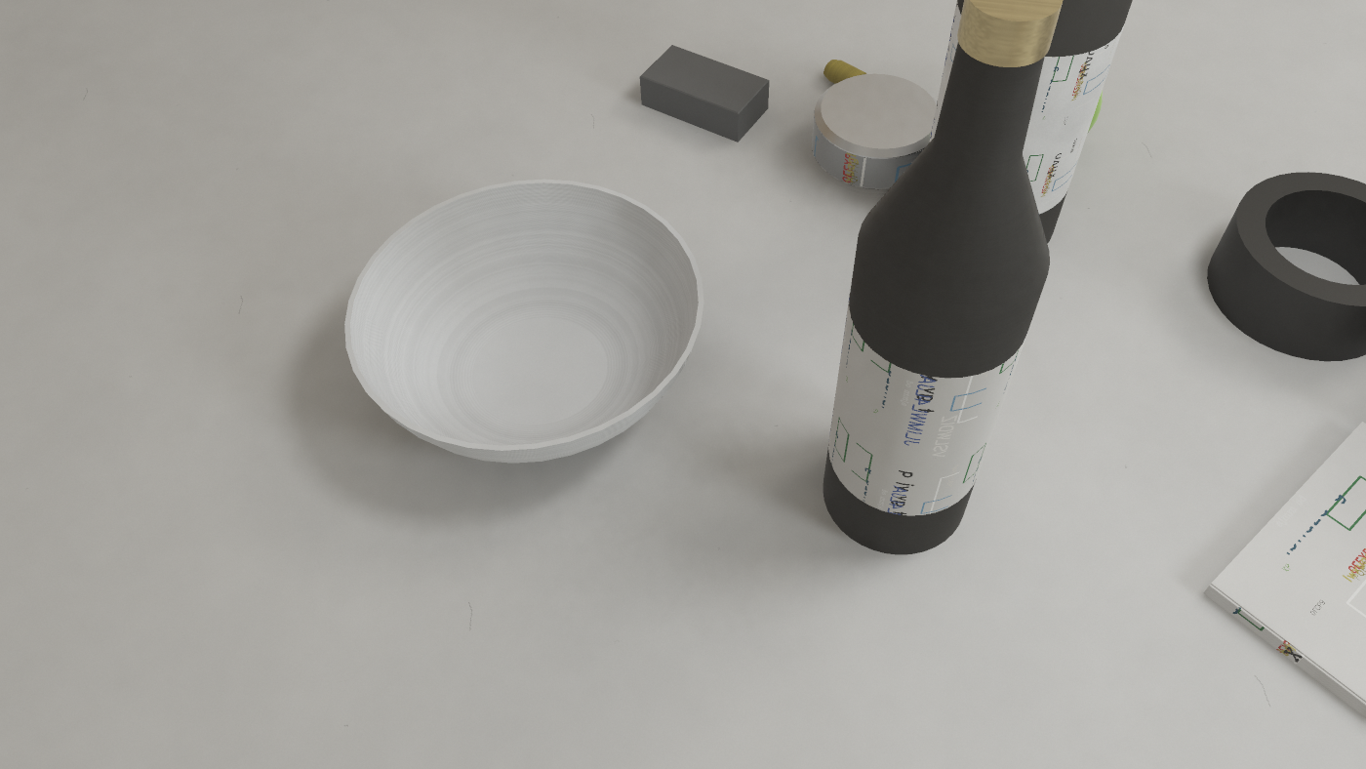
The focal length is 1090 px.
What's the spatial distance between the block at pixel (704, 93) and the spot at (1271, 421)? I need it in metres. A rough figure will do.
0.41 m
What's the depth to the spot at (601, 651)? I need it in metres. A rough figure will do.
0.54 m
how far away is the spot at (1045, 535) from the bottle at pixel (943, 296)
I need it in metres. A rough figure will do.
0.21 m
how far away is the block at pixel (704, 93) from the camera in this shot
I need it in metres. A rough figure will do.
0.75 m
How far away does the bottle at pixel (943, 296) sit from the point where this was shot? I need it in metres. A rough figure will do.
0.41 m
